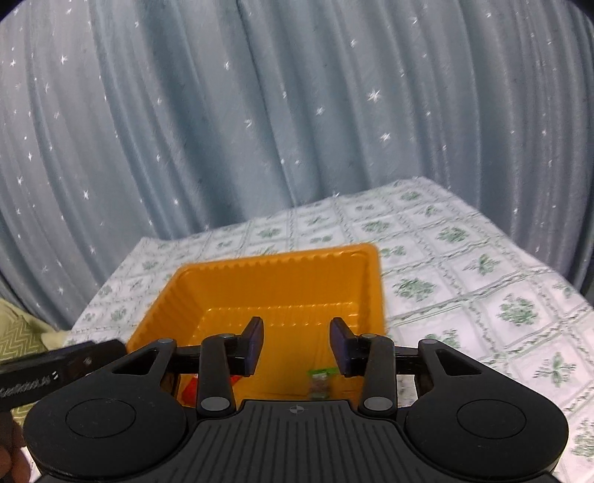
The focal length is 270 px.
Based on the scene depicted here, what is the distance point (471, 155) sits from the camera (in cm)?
65.2

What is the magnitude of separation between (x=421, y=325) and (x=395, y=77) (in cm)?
53.3

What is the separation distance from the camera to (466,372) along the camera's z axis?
0.067 metres

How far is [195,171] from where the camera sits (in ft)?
2.197

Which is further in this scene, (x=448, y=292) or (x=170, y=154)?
(x=170, y=154)

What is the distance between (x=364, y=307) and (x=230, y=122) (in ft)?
1.603

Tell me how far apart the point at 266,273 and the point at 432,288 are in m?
0.205

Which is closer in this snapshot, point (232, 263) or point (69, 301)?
point (232, 263)

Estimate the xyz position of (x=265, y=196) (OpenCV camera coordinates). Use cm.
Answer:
(-7.3, -14.3, 64.5)

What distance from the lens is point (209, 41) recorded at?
43.6 cm

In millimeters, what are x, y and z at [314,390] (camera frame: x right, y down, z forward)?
(16, 120, 230)

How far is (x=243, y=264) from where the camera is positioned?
13.54 inches

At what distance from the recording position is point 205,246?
60.2cm

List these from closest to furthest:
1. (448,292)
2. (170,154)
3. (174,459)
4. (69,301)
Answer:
1. (174,459)
2. (448,292)
3. (170,154)
4. (69,301)

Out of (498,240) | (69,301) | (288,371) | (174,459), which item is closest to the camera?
(174,459)

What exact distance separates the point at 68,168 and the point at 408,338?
914 millimetres

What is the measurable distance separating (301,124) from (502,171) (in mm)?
587

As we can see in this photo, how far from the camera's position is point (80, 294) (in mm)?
836

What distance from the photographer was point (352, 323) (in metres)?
0.301

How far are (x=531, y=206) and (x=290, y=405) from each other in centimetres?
112.7

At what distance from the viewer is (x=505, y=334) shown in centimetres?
21.9

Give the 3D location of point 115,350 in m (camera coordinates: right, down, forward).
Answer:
(-0.122, 0.063, 0.151)

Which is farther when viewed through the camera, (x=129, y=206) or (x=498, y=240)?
(x=129, y=206)
